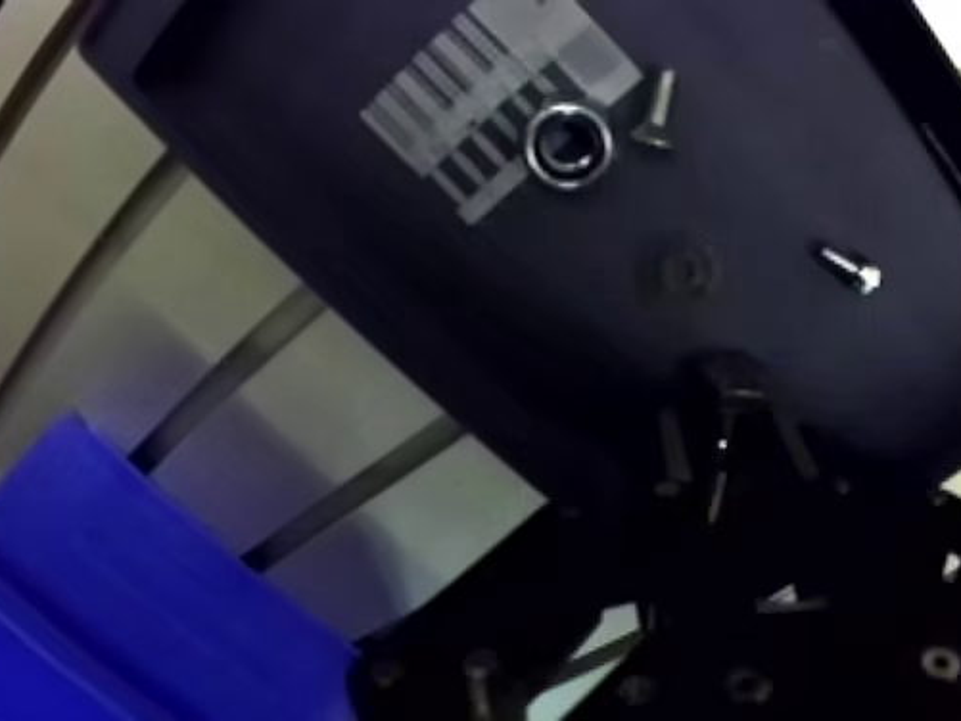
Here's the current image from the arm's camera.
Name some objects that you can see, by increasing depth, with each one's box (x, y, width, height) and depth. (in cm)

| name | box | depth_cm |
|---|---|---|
| silver screw | [631, 69, 46, 81] | 14.4 |
| silver metal ring | [524, 102, 92, 90] | 14.7 |
| silver screw | [817, 245, 65, 50] | 16.1 |

